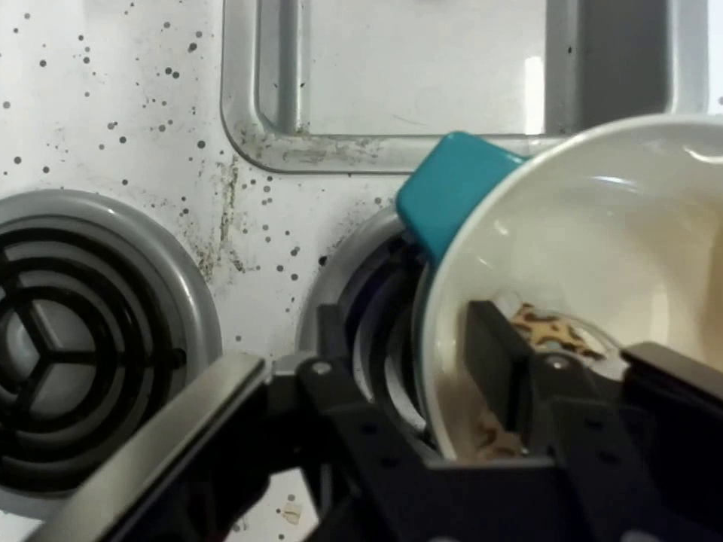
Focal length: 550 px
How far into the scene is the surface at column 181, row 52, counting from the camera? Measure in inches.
9.7 inches

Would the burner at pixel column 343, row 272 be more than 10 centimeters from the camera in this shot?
yes

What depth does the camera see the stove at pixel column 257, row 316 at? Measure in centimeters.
24.4 centimeters

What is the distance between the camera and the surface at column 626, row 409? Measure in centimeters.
12.0 centimeters

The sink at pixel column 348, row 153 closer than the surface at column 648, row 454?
no

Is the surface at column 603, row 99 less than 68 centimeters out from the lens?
yes

